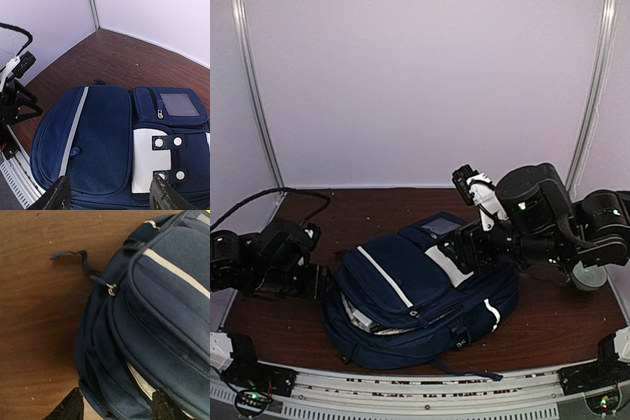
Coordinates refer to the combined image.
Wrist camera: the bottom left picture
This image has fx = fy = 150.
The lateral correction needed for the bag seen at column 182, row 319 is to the right.
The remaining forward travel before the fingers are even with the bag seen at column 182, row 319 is 1.2 in.
